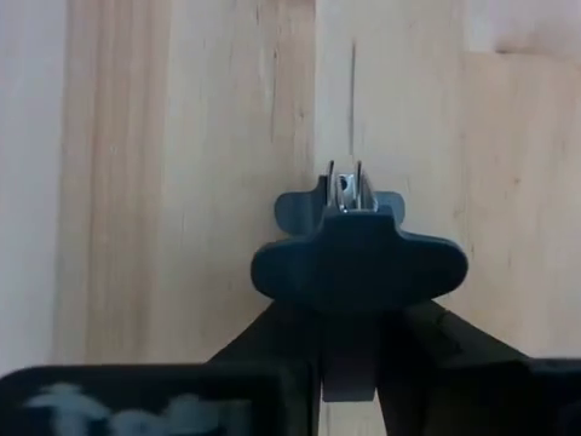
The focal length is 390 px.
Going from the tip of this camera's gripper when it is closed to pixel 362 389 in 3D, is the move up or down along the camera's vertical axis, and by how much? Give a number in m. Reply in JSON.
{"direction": "down", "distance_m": 0.021}

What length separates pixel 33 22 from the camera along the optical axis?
0.362 feet

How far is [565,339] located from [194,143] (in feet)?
0.377

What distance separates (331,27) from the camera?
0.110 meters

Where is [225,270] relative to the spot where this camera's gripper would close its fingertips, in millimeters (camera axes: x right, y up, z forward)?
(-34, 4, -3)

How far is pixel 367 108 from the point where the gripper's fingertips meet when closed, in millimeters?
49

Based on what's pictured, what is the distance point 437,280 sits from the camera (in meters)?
0.070

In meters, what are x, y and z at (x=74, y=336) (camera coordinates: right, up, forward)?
(-0.055, -0.030, 0.104)

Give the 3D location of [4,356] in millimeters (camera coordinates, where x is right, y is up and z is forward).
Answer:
(-72, -35, 103)

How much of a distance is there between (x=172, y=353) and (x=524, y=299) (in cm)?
9.5

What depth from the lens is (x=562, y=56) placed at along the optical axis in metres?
0.110

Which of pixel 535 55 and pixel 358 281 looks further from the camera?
pixel 535 55

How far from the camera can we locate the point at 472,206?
10.6 cm

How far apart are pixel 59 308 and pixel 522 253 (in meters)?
0.124

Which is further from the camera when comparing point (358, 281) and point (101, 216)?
point (101, 216)

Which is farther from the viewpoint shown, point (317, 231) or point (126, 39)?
point (126, 39)

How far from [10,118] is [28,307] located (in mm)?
50

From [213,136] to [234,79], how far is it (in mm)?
17

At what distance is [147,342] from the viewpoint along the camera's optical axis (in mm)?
104

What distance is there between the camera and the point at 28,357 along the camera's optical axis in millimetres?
103

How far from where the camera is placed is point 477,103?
0.357ft

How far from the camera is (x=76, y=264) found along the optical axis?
0.345ft

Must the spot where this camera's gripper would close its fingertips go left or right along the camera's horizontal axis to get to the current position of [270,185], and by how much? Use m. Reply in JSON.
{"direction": "left", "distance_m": 0.022}

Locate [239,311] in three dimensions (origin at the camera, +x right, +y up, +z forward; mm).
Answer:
(-13, -24, 104)

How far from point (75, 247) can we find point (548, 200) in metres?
0.129
